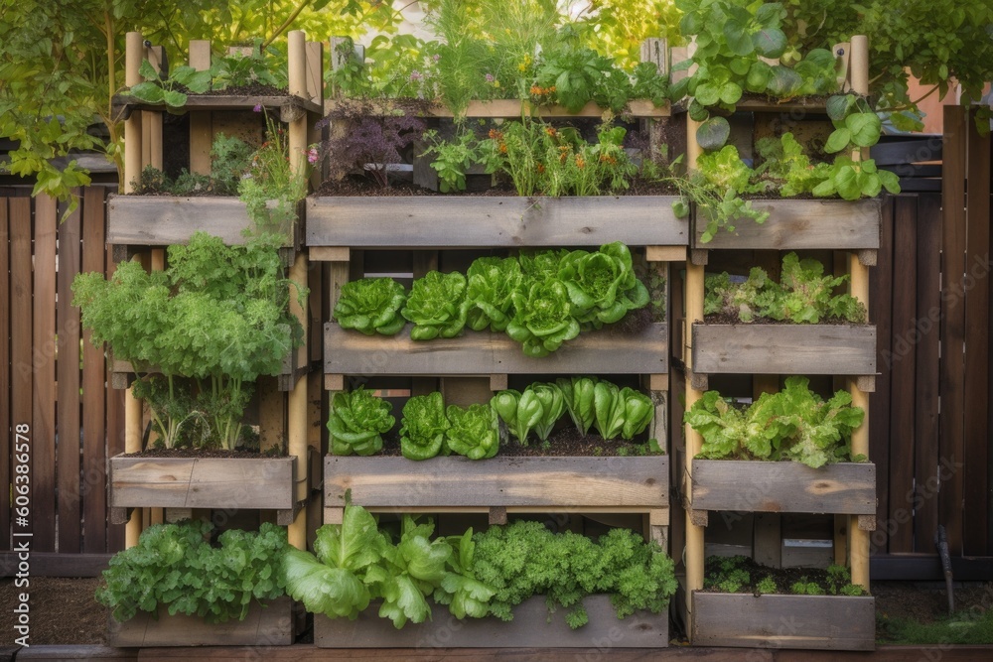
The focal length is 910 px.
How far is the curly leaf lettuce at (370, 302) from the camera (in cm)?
404.3
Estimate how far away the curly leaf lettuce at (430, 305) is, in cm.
399.8
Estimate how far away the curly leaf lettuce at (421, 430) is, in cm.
407.8
